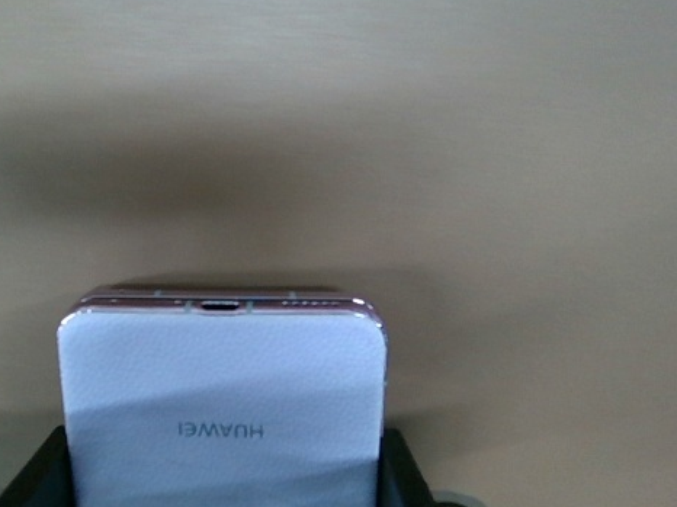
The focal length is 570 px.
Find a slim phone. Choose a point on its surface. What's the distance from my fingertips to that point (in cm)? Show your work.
Where the fingertips would meet: pixel (227, 447), depth ≈ 16.4 cm
Slim phone: pixel (224, 410), depth ≈ 12.6 cm
Forward = object depth - fingertip depth = 12.6 - 16.4 = -3.8 cm
Right of the fingertips ≈ 0.2 cm
Down from the fingertips ≈ -2.3 cm
Straight-line distance = √(forward² + right² + down²) = √((-3.8)² + 0.2² + (-2.3)²) = 4.4 cm
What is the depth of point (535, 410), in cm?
15.5
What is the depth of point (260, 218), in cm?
13.5
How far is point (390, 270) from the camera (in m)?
0.141
